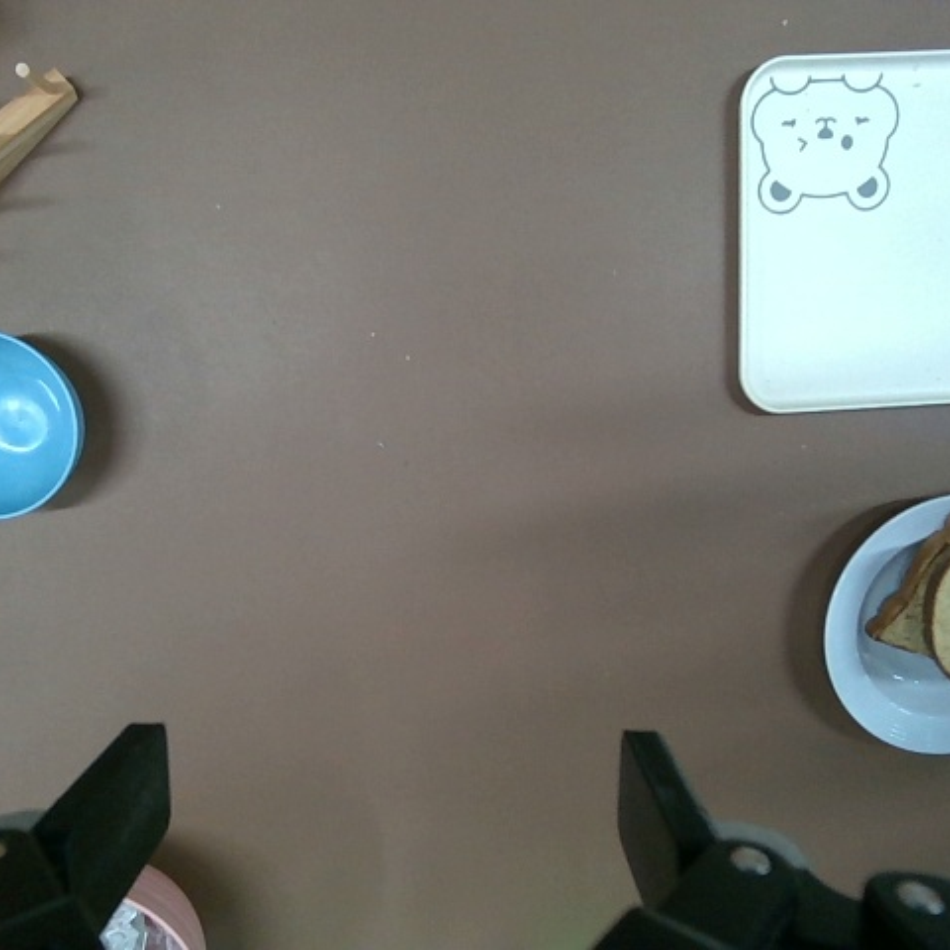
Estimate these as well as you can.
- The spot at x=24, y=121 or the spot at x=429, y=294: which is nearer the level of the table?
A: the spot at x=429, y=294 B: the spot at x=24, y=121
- A: the spot at x=429, y=294
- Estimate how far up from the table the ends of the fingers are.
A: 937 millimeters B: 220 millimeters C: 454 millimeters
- C: 454 millimeters
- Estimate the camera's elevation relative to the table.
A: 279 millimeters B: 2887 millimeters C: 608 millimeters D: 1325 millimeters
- C: 608 millimeters
